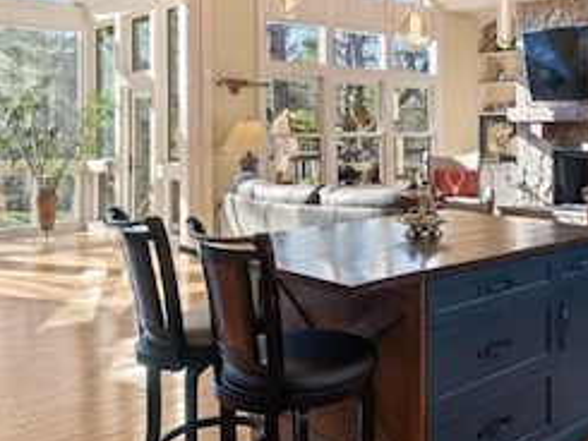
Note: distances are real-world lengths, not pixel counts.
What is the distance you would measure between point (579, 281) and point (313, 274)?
1.28 meters

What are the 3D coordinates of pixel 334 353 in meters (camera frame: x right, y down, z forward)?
(0.15, 0.42, 2.39)

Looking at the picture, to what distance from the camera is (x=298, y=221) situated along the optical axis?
5.60m

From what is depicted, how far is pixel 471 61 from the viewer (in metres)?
9.54

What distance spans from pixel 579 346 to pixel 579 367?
0.30ft

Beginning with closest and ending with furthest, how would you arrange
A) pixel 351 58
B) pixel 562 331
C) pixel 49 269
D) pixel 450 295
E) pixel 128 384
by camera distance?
1. pixel 450 295
2. pixel 562 331
3. pixel 128 384
4. pixel 49 269
5. pixel 351 58

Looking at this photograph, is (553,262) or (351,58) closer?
(553,262)

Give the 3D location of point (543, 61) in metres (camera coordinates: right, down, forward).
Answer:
(2.84, -1.82, 7.63)

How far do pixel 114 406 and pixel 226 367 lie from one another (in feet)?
5.65

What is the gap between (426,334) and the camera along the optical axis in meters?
2.38

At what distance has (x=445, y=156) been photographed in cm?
924

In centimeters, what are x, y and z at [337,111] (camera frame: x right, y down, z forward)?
(57, -136, 884)

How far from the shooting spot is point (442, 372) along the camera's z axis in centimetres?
246

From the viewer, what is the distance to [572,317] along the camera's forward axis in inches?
115

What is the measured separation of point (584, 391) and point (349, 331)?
1.16 meters

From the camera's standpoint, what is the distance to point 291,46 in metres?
8.50

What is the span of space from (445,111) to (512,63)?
1125 millimetres

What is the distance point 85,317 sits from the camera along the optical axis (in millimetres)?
5676

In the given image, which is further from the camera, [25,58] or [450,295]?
[25,58]

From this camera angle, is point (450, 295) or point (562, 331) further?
point (562, 331)

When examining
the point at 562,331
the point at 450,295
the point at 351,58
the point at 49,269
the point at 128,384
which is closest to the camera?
the point at 450,295

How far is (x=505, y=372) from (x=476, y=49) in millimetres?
7654

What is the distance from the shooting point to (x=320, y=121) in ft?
28.6
